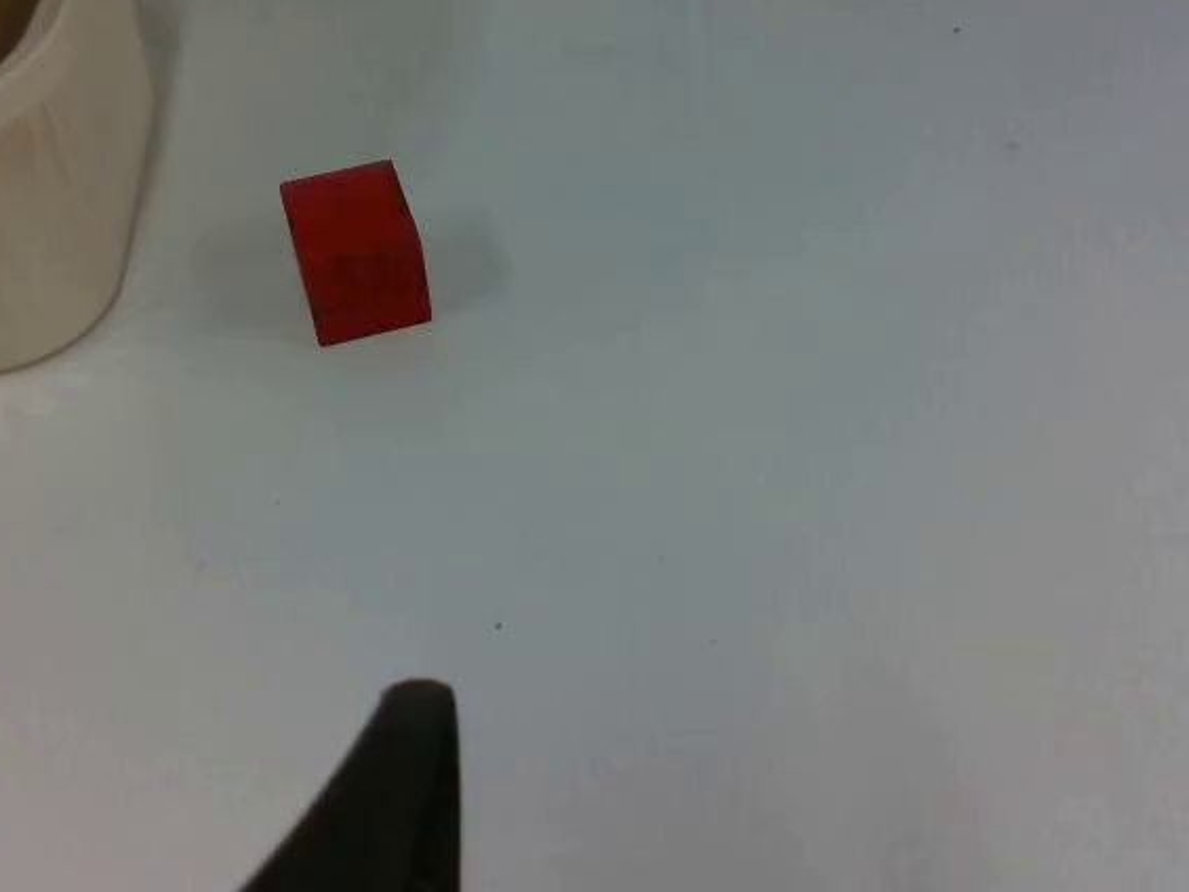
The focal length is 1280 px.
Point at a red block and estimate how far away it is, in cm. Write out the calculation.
Position in the image: (354, 230)
Endpoints: (339, 172), (380, 333)
Apparent size = sqrt((380 - 339)**2 + (333 - 172)**2) = 166 px
Physical size ~ 6.6 cm
Depth = focal length * physical size / apparent size = 1280 * 6.6 / 166 = 50.9 cm
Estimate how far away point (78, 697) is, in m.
0.424
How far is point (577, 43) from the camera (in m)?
0.662
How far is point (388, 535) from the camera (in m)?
0.462
